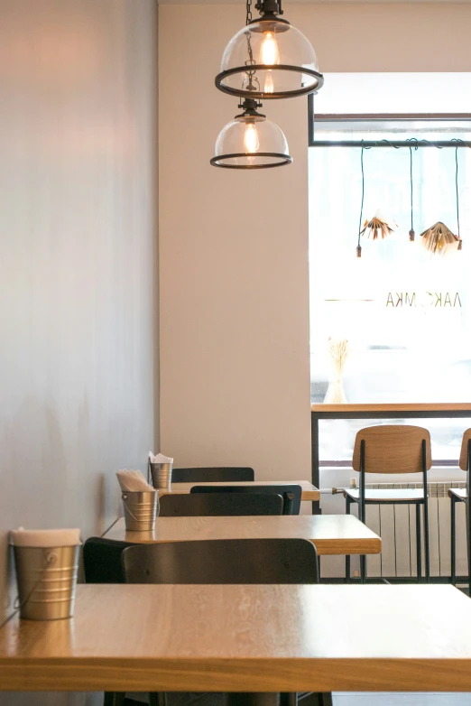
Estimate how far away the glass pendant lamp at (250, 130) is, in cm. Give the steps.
Edge pixels: (210, 160), (292, 160)
True size ≈ 28.3 cm
Size in the image = 292 - 210 = 82 px
Focal length ≈ 810 px
Distance from the camera = focal length · true size / size in the image = 810 · 28.3 / 82 = 279.5 cm
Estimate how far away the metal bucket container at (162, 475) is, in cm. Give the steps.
Edge pixels: (161, 462), (161, 490)
True size ≈ 11.8 cm
Size in the image = 490 - 462 = 28 px
Distance from the camera = focal length · true size / size in the image = 810 · 11.8 / 28 = 341.4 cm
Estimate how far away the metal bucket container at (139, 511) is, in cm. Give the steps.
Edge pixels: (139, 491), (139, 532)
True size ≈ 11.9 cm
Size in the image = 532 - 491 = 41 px
Distance from the camera = focal length · true size / size in the image = 810 · 11.9 / 41 = 235.1 cm
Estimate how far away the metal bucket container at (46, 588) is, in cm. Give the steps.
Edge pixels: (45, 548), (45, 621)
True size ≈ 11.9 cm
Size in the image = 621 - 548 = 73 px
Distance from the camera = focal length · true size / size in the image = 810 · 11.9 / 73 = 132.0 cm
